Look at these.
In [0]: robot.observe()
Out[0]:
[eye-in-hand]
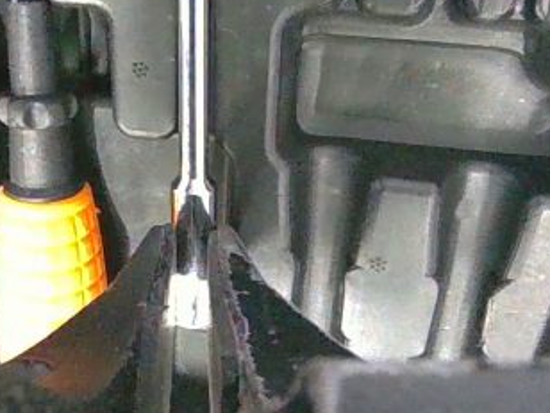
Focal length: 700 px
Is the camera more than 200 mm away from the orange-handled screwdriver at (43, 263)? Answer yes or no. no
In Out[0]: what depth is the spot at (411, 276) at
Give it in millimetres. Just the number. 144
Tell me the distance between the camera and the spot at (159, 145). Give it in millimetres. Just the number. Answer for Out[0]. 146
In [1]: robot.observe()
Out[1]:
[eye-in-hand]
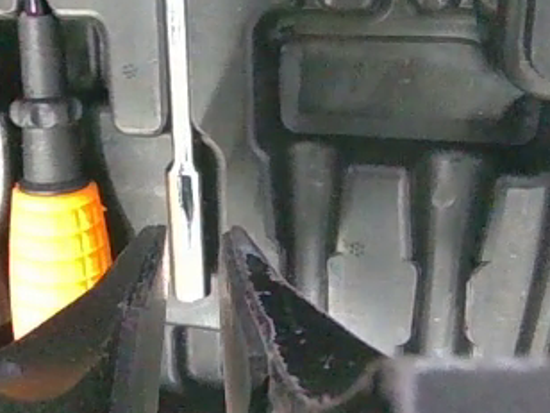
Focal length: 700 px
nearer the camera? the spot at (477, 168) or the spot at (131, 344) spot at (131, 344)
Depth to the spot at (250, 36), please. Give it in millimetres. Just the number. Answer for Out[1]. 143
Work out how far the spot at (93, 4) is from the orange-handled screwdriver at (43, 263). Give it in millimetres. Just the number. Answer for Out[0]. 56
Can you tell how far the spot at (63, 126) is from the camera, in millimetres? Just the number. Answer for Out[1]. 162
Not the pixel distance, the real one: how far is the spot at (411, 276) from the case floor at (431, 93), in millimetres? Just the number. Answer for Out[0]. 37
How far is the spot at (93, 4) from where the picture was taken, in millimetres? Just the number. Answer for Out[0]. 131
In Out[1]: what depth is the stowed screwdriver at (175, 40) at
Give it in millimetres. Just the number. 147
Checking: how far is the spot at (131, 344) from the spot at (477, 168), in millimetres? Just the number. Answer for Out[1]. 90
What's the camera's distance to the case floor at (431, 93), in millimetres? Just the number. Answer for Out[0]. 132
